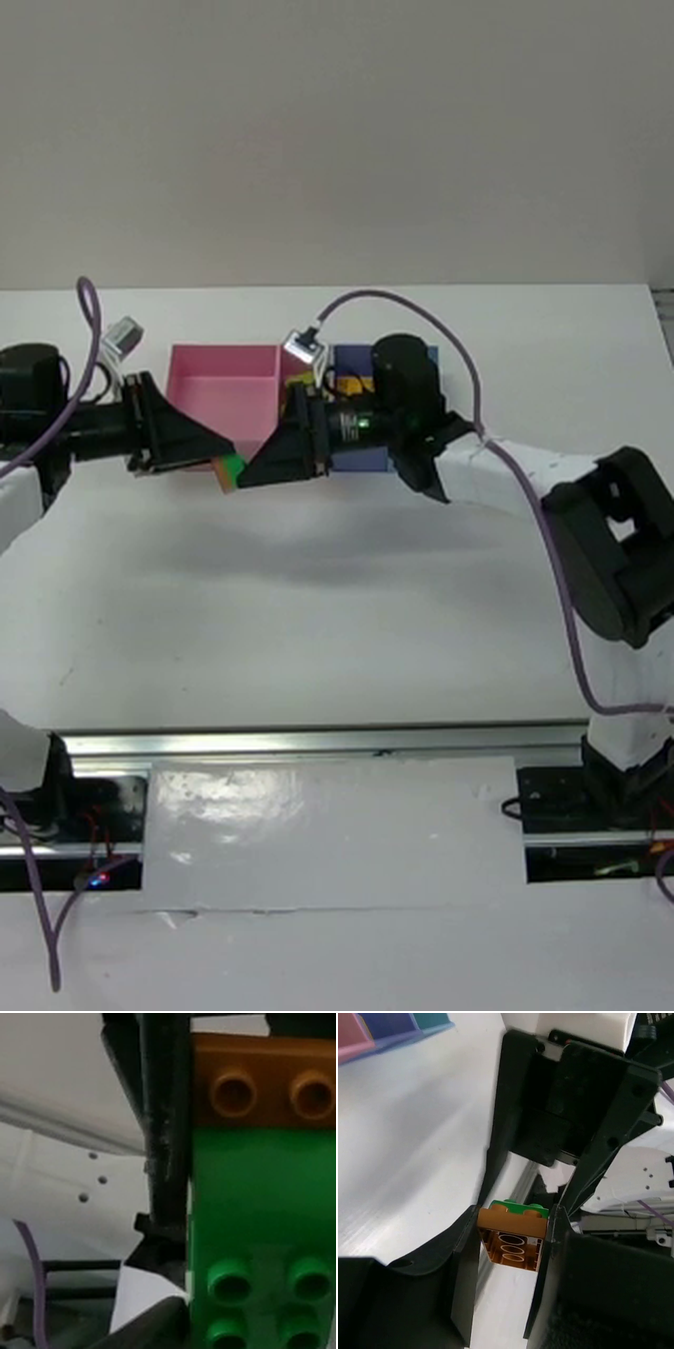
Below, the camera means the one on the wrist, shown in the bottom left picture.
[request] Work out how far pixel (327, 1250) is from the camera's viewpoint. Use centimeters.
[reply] 12.3 centimeters
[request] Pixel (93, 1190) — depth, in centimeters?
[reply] 45.6 centimeters
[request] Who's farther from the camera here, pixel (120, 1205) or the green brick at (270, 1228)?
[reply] pixel (120, 1205)
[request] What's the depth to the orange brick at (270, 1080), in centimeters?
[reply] 12.5 centimeters
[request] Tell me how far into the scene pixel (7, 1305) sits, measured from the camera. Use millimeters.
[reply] 2823 millimeters
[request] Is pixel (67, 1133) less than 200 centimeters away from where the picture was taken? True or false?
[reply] true
